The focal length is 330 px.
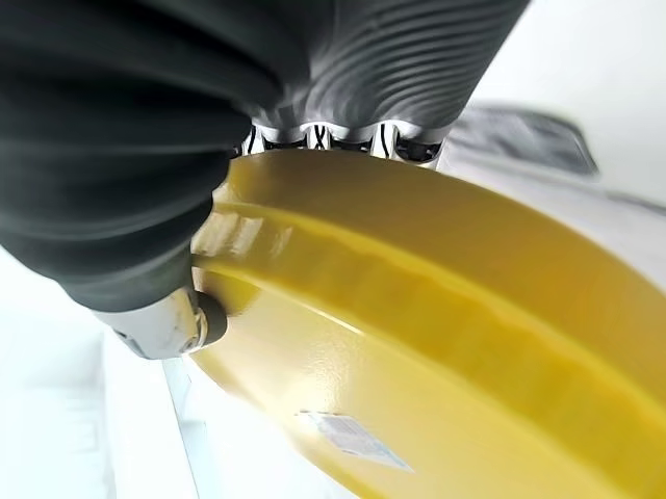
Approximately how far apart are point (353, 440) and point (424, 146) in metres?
0.132

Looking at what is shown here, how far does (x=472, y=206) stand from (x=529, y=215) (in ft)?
0.039

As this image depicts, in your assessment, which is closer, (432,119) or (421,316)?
(421,316)

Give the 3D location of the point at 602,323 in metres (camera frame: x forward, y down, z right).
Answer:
(0.056, 0.009, 0.048)

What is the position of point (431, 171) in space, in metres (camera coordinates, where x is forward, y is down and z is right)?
(0.076, -0.023, 0.026)

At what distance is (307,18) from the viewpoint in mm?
53

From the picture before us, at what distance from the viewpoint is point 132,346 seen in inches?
3.50

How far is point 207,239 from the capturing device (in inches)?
3.29

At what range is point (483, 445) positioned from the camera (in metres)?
0.098

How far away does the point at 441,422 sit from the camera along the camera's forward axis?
10.2cm

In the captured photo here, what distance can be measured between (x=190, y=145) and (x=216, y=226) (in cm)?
3.1

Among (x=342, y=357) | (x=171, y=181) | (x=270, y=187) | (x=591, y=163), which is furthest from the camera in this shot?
(x=591, y=163)

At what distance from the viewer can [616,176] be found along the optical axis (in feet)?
1.490

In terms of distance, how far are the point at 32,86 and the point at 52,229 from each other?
0.020 metres

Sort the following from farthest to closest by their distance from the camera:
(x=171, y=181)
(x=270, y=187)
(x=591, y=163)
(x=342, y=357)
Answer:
(x=591, y=163)
(x=342, y=357)
(x=270, y=187)
(x=171, y=181)

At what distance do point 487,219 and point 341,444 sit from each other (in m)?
0.145

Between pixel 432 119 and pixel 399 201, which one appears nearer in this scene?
pixel 399 201

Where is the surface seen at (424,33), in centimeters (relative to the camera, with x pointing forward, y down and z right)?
(6.3, -4.5, 2.1)

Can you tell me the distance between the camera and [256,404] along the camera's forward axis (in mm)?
200

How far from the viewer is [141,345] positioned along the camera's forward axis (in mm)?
88

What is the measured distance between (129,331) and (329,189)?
0.194ft

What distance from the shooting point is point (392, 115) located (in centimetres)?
9.1

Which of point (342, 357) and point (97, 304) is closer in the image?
point (97, 304)
